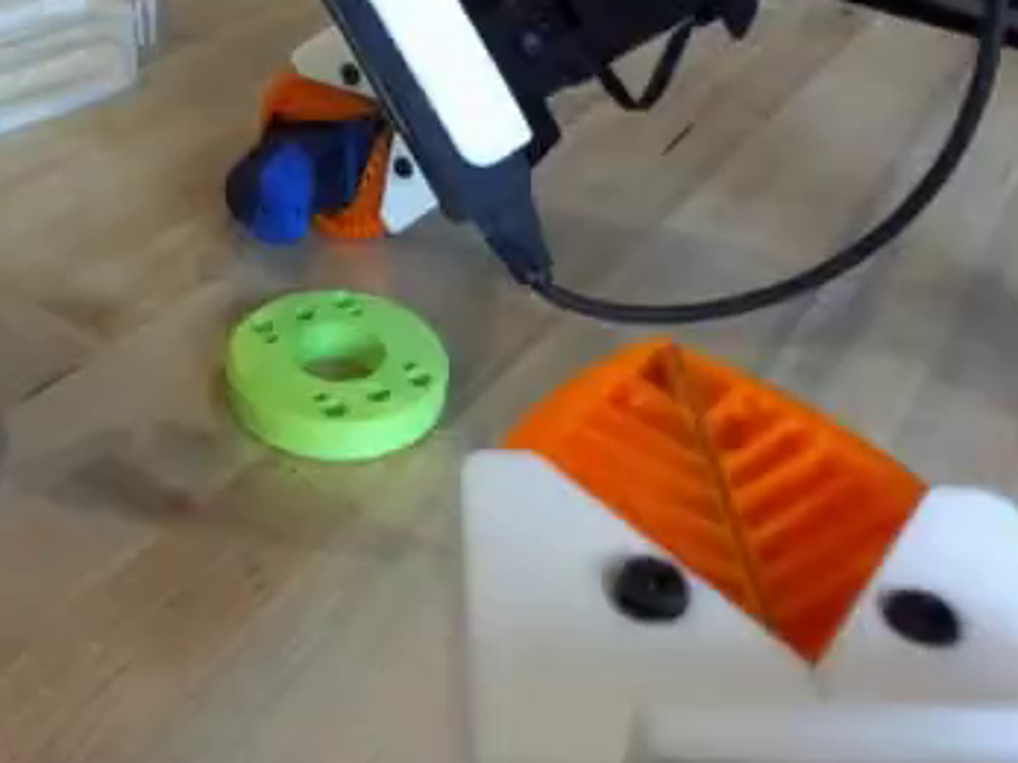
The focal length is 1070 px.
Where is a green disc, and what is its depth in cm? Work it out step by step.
Location: (332, 359)
Opposite edges: (227, 375), (447, 375)
Size in pixels = 447 - 227 = 220 px
Actual size ≈ 8.5 cm
Distance from the camera = focal length × actual size / size in pixels = 1070 × 8.5 / 220 = 41.3 cm
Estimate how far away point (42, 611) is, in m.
0.335
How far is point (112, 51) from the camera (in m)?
0.625
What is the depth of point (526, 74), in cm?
43.5
